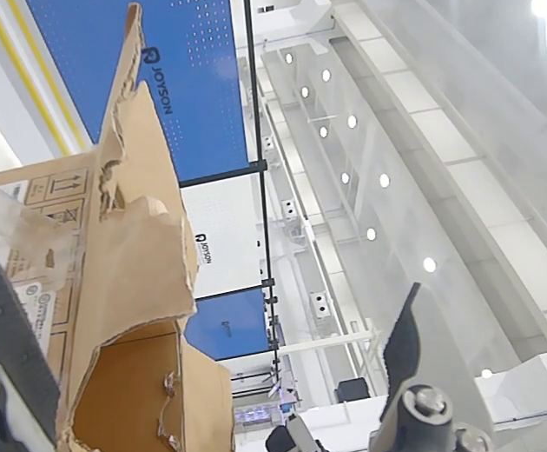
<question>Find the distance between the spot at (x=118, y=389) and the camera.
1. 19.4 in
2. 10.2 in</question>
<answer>1</answer>
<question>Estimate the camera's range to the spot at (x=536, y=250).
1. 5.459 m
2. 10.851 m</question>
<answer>1</answer>
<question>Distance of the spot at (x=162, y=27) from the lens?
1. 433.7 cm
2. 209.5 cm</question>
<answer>2</answer>
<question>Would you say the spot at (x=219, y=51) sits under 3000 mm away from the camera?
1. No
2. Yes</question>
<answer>2</answer>
